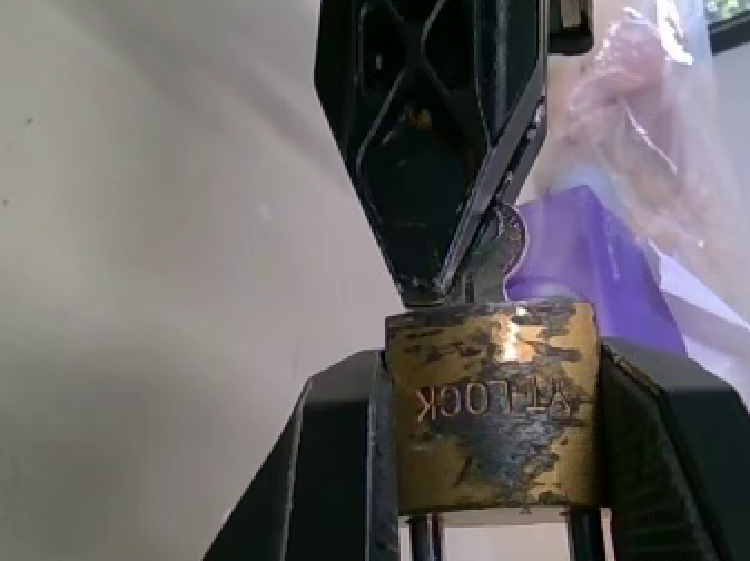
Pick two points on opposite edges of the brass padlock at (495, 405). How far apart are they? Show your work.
Real span ~ 2.2 cm
Opposite edges: (491, 305), (501, 507)
Apparent span = sqrt((501 - 491)**2 + (507 - 305)**2) = 202 px
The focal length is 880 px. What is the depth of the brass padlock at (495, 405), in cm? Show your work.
Distance = focal length * real span / apparent span = 880 * 2.2 / 202 = 9.6 cm
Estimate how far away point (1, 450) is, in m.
0.176
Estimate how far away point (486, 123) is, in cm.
10.2
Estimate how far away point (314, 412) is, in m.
0.084
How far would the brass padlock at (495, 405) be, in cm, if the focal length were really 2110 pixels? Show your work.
Distance = focal length * real span / apparent span = 2110 * 2.2 / 202 = 23.0 cm
